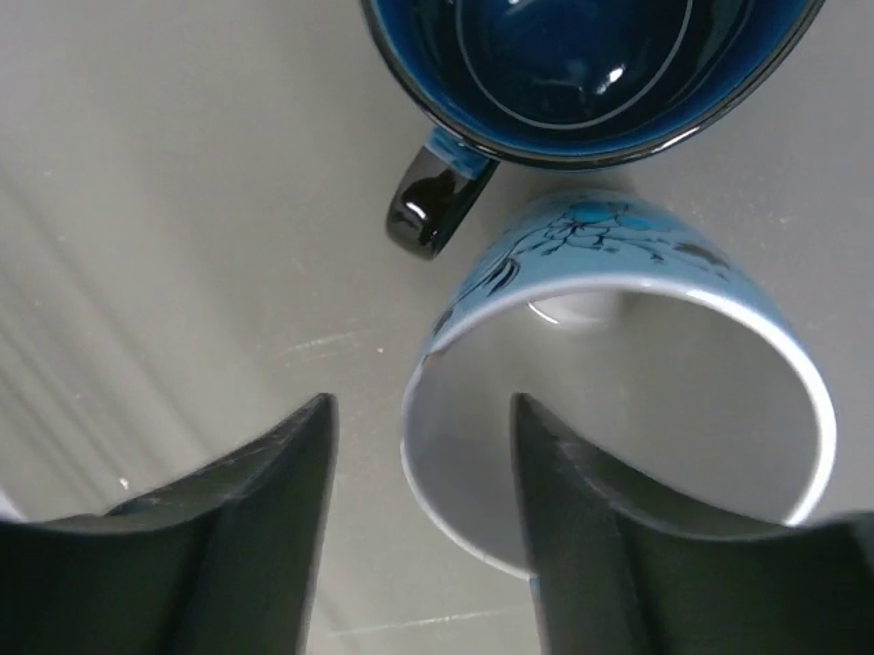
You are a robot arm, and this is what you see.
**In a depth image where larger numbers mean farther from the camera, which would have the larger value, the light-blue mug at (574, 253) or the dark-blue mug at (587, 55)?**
the dark-blue mug

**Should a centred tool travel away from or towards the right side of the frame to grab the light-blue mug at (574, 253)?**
towards

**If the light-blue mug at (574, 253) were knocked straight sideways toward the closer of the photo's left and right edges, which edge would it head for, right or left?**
right

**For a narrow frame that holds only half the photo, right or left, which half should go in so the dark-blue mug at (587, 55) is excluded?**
left

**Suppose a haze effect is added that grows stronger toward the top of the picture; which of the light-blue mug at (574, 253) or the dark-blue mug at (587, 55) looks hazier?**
the dark-blue mug

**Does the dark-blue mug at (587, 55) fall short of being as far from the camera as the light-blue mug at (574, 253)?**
no

